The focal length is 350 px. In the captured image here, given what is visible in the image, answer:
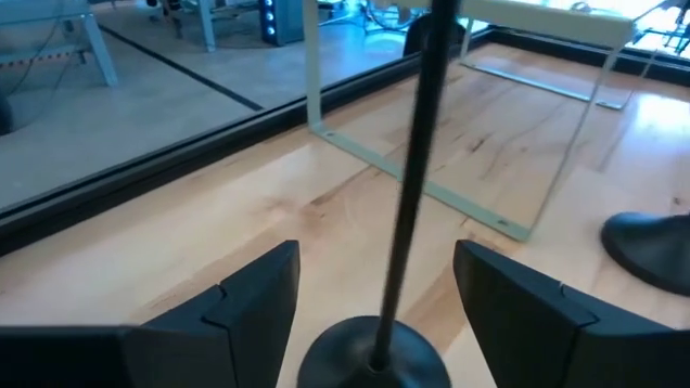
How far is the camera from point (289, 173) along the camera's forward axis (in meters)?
0.316

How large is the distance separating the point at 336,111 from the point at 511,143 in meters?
0.203

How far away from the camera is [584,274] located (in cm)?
23.4

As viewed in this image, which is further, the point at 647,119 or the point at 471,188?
the point at 647,119

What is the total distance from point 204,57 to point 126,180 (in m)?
2.983

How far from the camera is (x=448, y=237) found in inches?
10.13

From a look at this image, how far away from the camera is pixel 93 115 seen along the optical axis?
2006 mm

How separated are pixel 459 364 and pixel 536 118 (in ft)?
1.206

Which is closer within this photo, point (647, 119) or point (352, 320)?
point (352, 320)

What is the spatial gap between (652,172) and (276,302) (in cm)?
42.1

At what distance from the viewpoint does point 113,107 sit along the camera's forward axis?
2095 millimetres

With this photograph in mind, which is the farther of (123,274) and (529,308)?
(123,274)

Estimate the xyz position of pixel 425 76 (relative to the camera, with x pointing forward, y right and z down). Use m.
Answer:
(0.069, 0.016, -0.023)

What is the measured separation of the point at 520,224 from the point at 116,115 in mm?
2320

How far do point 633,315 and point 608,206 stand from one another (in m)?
0.296

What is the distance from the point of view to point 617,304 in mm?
216

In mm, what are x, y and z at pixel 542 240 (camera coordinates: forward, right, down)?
(260, 148, 35)

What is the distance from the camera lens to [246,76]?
256.0 cm

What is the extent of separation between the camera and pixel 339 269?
9.00 inches

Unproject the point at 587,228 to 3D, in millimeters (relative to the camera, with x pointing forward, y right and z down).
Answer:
(274, 192, 27)

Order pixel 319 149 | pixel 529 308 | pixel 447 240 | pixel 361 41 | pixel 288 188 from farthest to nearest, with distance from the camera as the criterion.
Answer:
1. pixel 361 41
2. pixel 319 149
3. pixel 288 188
4. pixel 447 240
5. pixel 529 308

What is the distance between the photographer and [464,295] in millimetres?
97

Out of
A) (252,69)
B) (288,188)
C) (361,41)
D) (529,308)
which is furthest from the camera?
(361,41)
